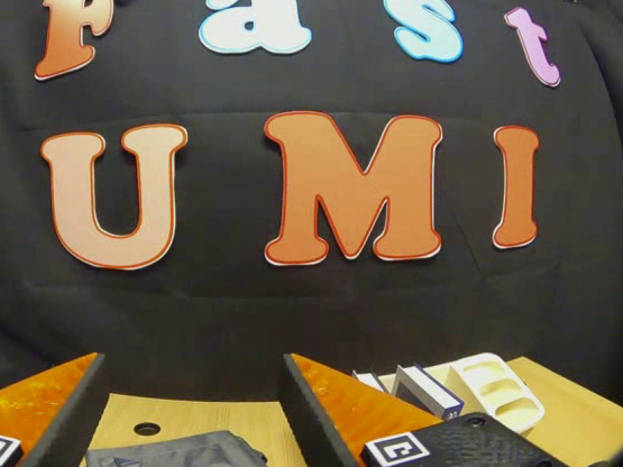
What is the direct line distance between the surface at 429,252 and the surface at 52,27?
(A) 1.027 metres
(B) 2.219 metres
A
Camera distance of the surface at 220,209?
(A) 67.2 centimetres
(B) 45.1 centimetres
A
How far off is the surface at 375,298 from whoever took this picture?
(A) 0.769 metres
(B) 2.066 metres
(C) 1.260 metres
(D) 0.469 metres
A
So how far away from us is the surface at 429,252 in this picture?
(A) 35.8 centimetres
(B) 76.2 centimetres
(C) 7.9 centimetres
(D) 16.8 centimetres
B
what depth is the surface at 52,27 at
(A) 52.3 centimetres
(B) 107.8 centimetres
A
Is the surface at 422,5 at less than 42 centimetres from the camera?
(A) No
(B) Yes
A
